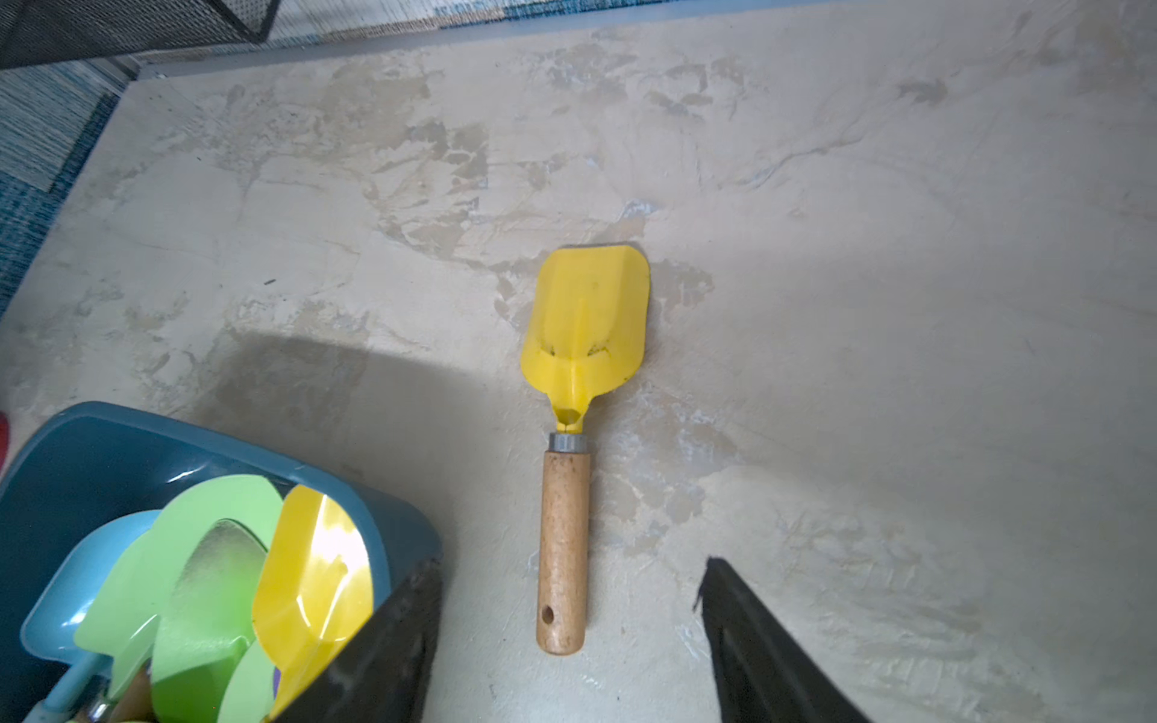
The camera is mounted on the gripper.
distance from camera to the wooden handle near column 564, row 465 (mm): 183
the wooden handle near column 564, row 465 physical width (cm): 2.1
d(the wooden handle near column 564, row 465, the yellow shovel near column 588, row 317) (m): 0.070
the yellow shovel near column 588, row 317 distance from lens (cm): 20.7
